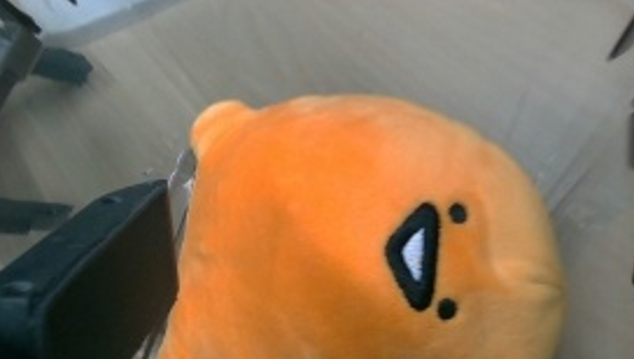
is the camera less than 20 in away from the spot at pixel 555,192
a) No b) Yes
b

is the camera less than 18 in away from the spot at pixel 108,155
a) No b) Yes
b

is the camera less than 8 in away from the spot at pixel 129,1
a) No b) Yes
a

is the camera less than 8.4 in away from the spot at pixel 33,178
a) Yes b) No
b

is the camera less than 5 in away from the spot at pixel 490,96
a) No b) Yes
a

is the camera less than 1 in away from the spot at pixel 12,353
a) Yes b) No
b

